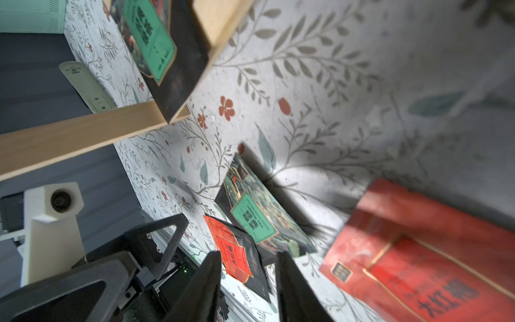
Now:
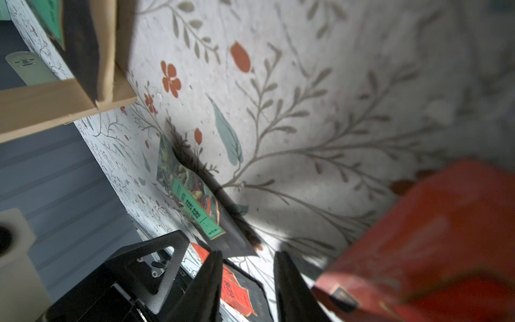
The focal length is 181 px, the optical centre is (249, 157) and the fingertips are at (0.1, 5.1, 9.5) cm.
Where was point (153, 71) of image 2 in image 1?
[212, 100]
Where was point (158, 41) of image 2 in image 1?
[222, 84]
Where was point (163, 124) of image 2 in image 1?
[210, 136]
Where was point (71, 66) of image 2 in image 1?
[157, 94]
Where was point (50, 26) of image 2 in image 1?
[153, 71]
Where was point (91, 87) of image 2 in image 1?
[171, 111]
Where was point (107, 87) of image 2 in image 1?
[179, 110]
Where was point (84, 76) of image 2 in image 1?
[169, 104]
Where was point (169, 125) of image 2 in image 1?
[216, 138]
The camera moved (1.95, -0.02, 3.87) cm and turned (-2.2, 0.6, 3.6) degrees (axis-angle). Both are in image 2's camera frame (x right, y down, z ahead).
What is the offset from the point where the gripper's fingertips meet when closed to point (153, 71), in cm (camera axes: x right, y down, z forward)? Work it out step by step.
Same point in image 1: (212, 100)
Lens distortion: small
Corrected for the turn = (212, 100) rotated by (2.2, -0.6, -3.6) degrees = (206, 95)
Shift in x = 206 − 153 = 53 px
Pixels from centre = 206 − 249 = -43 px
Depth = (focal length × move right − pixels from centre × move ahead) / shift = (181 × 1.95 − (-43) × 3.87) / 53 = (352.95 − (-166.41)) / 53 = 519.36 / 53 = 9.8 cm
Right of the camera ≈ -5.2 cm
Down from the camera ≈ -4.4 cm
From the fingertips = (right, down, depth) − fingertips = (-5.2, -4.4, 9.8) − (0.1, 5.1, 9.5) = (-5.3, -9.5, 0.3) cm
Between the fingers? no
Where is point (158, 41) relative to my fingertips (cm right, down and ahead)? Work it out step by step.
Same point in image 1: (222, 84)
Lens distortion: small
Corrected for the turn = (222, 84) rotated by (2.2, -0.6, -3.6) degrees = (215, 78)
Shift in x = 215 − 158 = 57 px
Pixels from centre = 215 − 249 = -34 px
Depth = (focal length × move right − pixels from centre × move ahead) / shift = (181 × 1.95 − (-34) × 3.87) / 57 = (352.95 − (-131.58)) / 57 = 484.53 / 57 = 8.5 cm
Right of the camera ≈ -4.3 cm
Down from the camera ≈ -5.1 cm
From the fingertips = (right, down, depth) − fingertips = (-4.3, -5.1, 8.5) − (0.1, 5.1, 9.5) = (-4.4, -10.2, -1.0) cm
Between the fingers? no
